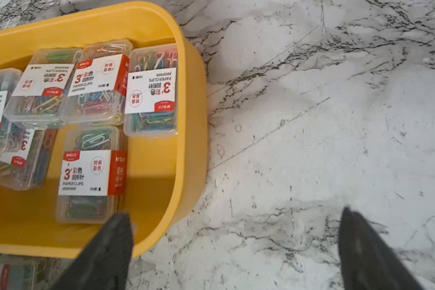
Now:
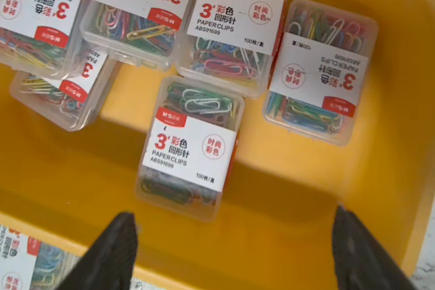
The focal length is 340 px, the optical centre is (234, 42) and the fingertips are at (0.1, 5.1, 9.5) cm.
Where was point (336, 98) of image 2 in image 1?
[161, 101]
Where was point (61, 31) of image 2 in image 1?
out of view
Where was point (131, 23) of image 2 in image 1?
[35, 102]
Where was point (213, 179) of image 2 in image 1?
[100, 188]
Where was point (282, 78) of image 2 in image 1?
[129, 102]
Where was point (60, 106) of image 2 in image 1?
[16, 177]
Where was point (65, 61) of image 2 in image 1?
[6, 140]
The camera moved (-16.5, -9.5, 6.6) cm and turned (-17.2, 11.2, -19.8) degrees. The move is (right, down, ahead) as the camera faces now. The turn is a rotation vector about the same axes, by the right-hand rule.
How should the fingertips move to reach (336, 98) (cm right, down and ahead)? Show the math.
Match in image 1: (161, 101)
Lens distortion: small
Without the rotation = (161, 101) rotated by (17.2, -11.2, 19.8) degrees = (89, -42)
Parallax in x = 89 - 336 = -247 px
Pixels from centre = 89 - 234 = -145 px
Depth = (focal length * move right - pixels from centre * move ahead) / parallax = (340 * (-16.5) - (-145) * 6.6) / (-247) = (-5610 - (-957)) / (-247) = -4653 / (-247) = 18.8 cm
Right of the camera ≈ 5.7 cm
Down from the camera ≈ 2.9 cm
From the fingertips = (right, down, depth) - fingertips = (5.7, 2.9, 18.8) - (0.1, 5.1, 9.5) = (5.6, -2.2, 9.3) cm
Would closing now pinch that exact spot? no
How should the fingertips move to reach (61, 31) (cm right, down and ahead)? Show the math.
Match in image 1: out of view, so can't triangulate
Estimated depth ≈ 18.0 cm
Right of the camera = (x - centre x) * depth / focal length = (61 - 234) * 18.0 / 340 = -9.2 cm
Down from the camera = (y - centre y) * depth / focal length = (31 - 42) * 18.0 / 340 = -0.6 cm
From the fingertips = (right, down, depth) - fingertips = (-9.2, -0.6, 18.0) - (0.1, 5.1, 9.5) = (-9.3, -5.7, 8.5) cm
Would closing now pinch that exact spot? no
